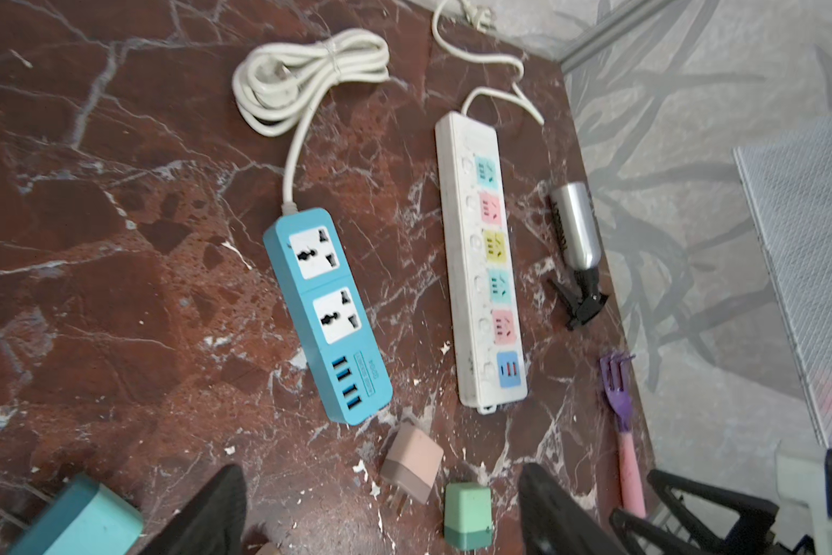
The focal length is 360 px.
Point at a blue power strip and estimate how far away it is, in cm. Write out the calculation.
Location: (304, 247)
Edges: (291, 215), (366, 418)
Size in the image = √((366 − 291)² + (418 − 215)²) = 216 px
True size ≈ 15.9 cm
Depth = focal length × true size ÷ size in the image = 360 × 15.9 ÷ 216 = 26.5 cm
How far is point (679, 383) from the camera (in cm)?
60.6
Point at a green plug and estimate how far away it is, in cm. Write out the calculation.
Location: (469, 498)
Edges: (444, 517), (491, 517)
Size in the image = 491 − 444 = 47 px
True size ≈ 4.5 cm
Depth = focal length × true size ÷ size in the image = 360 × 4.5 ÷ 47 = 34.5 cm
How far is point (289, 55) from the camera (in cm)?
30.5
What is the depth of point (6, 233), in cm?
21.1
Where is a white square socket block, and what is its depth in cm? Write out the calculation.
Location: (487, 330)
Edges: (462, 114), (495, 409)
Size in the image = √((495 − 462)² + (409 − 114)²) = 297 px
True size ≈ 30.5 cm
Depth = focal length × true size ÷ size in the image = 360 × 30.5 ÷ 297 = 37.0 cm
